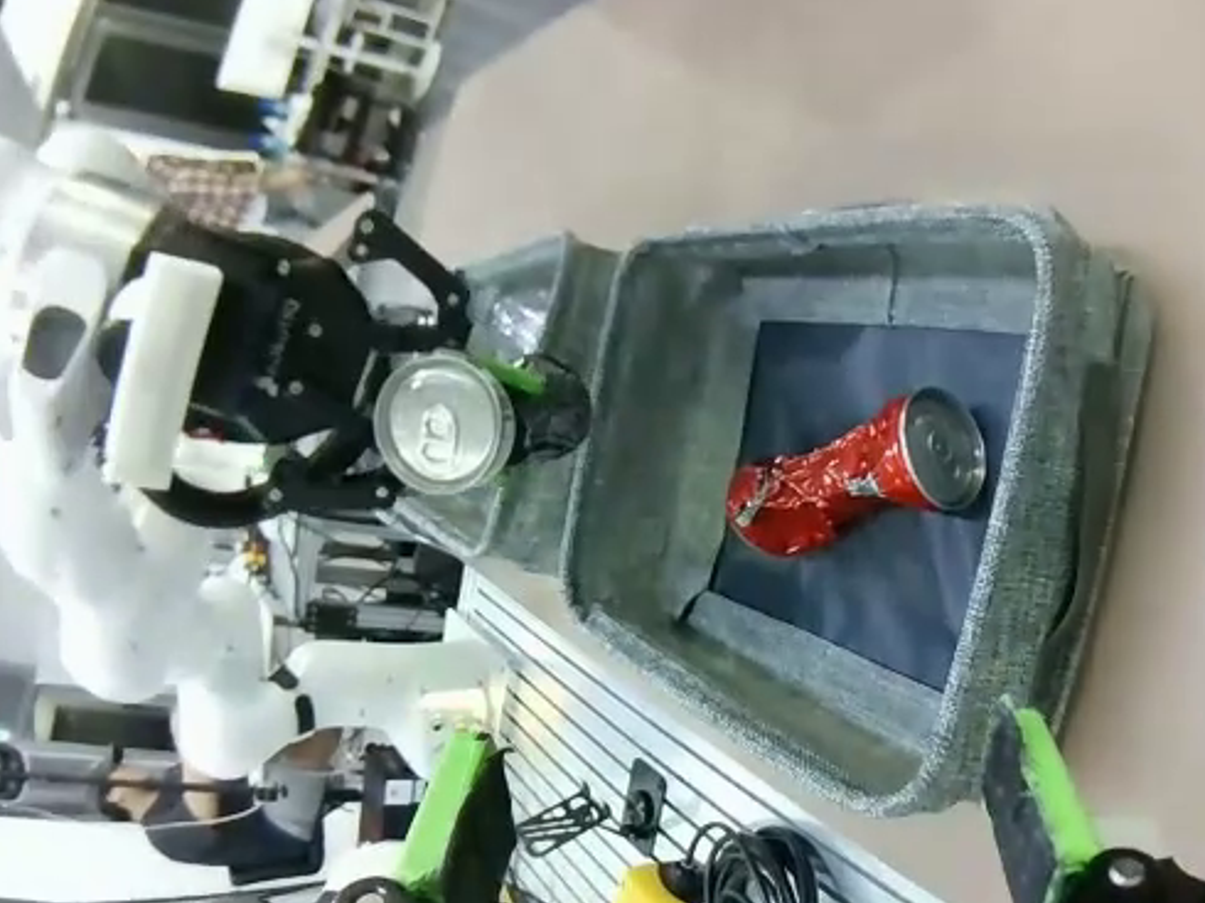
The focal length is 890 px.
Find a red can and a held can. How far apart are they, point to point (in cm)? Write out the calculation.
Red can: pixel (857, 476), depth ~ 37.7 cm
Held can: pixel (441, 421), depth ~ 33.7 cm
Offset in the image plane ~ 16.9 cm
Depth offset = 37.7 - 33.7 = 4.0 cm
Total distance = sqrt(offset in the image plane**2 + depth offset**2) = sqrt(16.9**2 + 4.0**2) = 17.4 cm
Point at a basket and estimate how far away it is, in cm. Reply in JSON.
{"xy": [1014, 584], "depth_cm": 29.2}
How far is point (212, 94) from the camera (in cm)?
466.9
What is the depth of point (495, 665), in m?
1.11
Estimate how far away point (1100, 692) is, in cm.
32.7
